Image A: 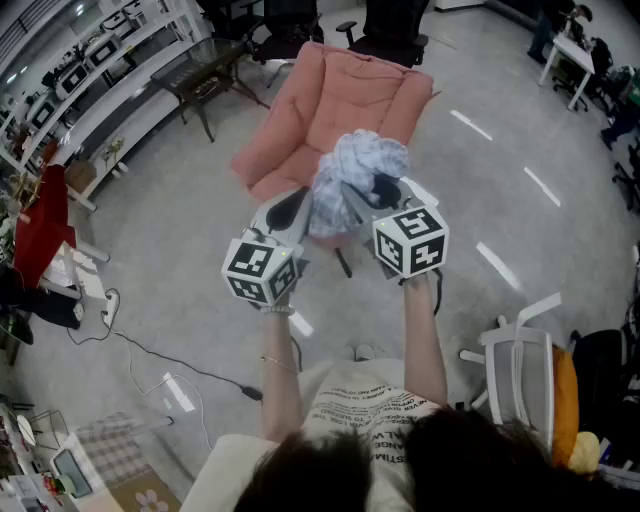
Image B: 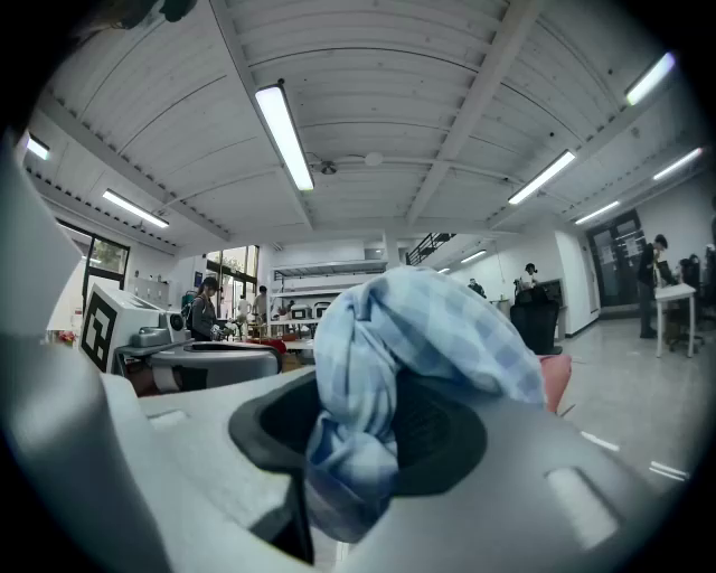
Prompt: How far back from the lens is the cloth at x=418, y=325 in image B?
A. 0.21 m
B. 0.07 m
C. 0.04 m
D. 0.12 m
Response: B

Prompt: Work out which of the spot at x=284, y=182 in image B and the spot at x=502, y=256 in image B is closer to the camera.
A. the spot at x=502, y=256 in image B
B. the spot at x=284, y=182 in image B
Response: B

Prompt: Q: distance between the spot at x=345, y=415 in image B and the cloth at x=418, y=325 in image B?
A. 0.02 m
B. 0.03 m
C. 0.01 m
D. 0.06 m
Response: D

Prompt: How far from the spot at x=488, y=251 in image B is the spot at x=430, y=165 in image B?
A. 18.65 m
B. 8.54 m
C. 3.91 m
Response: C

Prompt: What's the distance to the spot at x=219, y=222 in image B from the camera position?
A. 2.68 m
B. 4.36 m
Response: A

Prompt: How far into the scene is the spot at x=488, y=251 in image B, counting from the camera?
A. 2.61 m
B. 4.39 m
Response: B

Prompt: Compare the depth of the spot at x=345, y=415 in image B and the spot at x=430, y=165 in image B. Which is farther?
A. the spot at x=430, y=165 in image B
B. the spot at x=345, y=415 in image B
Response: A

